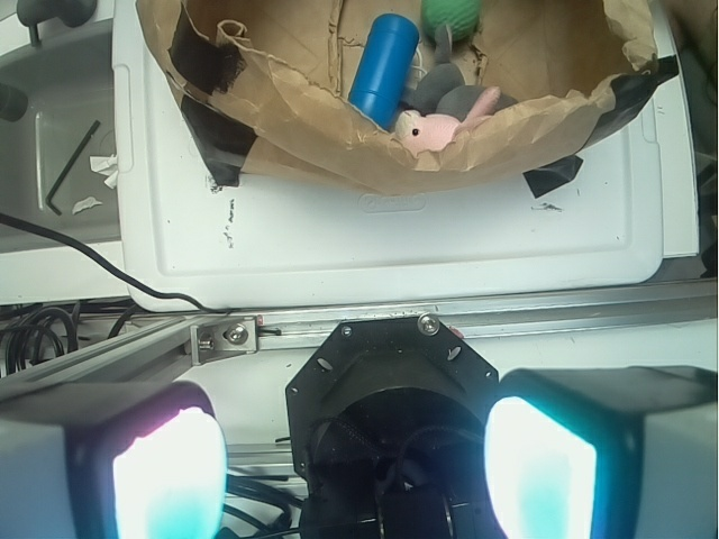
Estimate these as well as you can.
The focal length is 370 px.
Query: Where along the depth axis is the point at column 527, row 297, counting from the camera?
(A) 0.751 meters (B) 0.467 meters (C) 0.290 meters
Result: (C)
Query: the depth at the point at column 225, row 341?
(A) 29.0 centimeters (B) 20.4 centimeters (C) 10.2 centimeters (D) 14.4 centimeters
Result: (A)
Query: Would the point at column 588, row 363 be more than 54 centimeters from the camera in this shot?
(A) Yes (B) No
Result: (B)
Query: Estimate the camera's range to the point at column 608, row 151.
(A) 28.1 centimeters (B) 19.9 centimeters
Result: (A)
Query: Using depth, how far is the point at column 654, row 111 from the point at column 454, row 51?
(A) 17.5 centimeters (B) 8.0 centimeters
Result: (A)
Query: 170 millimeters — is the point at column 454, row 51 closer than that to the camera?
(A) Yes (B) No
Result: (B)
